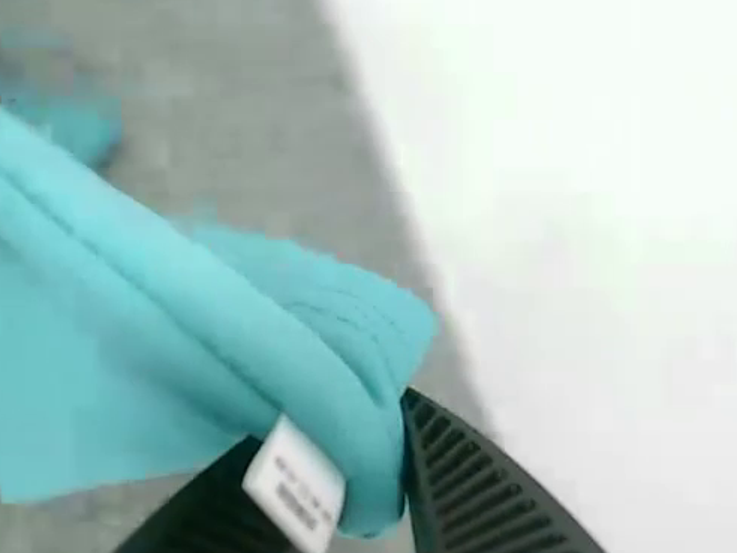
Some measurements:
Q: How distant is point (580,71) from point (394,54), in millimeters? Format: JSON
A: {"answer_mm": 133}
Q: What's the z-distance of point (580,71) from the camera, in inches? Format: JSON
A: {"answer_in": 14.3}
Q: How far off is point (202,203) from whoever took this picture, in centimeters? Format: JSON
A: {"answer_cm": 38.3}
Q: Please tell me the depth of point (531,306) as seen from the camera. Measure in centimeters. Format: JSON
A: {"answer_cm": 44.9}
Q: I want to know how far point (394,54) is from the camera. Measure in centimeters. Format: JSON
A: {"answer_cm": 44.7}
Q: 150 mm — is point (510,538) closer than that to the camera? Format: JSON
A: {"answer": true}
